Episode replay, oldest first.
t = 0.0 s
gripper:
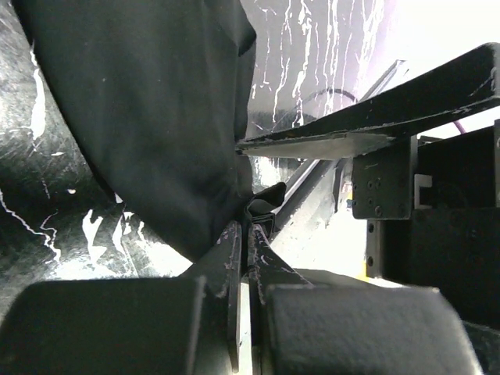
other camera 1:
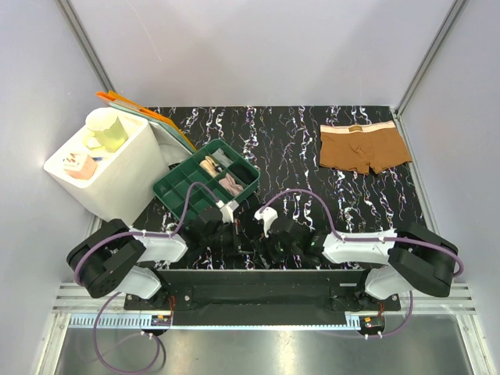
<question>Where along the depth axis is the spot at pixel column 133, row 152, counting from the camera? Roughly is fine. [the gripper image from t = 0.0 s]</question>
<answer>121 mm</answer>
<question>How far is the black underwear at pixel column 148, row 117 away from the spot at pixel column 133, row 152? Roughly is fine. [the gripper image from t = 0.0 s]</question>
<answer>15 mm</answer>
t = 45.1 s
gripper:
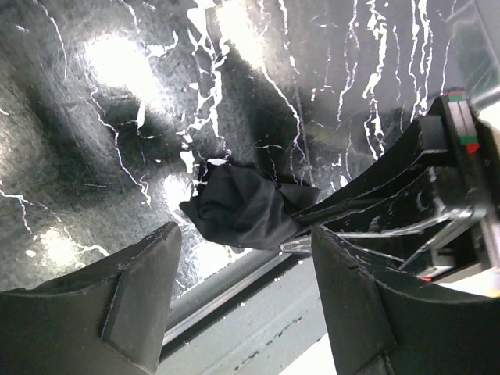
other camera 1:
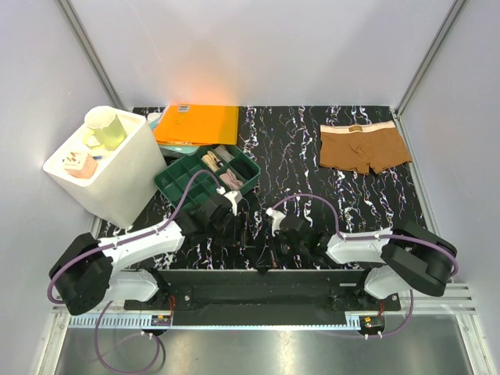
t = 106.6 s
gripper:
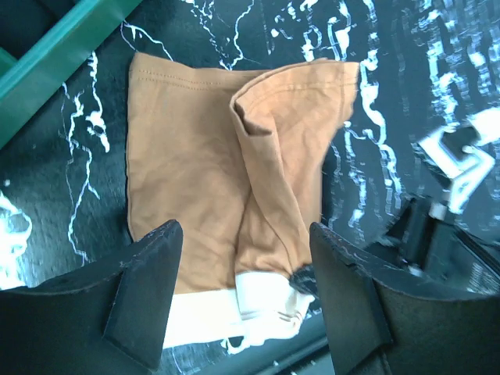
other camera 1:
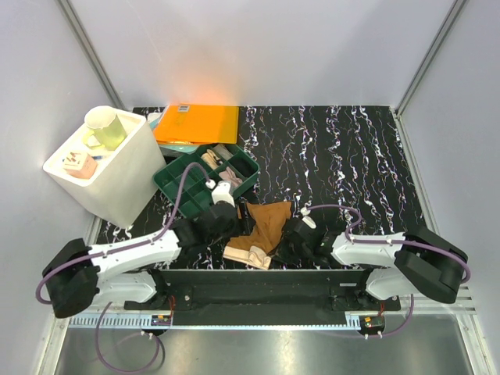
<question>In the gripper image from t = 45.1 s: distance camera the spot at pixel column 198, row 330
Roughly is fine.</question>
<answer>234 mm</answer>
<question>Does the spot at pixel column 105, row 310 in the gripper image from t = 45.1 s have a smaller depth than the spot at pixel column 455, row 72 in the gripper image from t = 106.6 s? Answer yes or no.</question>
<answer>yes</answer>
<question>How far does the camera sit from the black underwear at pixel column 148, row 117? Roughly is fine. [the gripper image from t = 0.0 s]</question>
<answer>121 mm</answer>
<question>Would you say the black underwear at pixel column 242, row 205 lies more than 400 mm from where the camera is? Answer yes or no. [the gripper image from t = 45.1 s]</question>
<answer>no</answer>
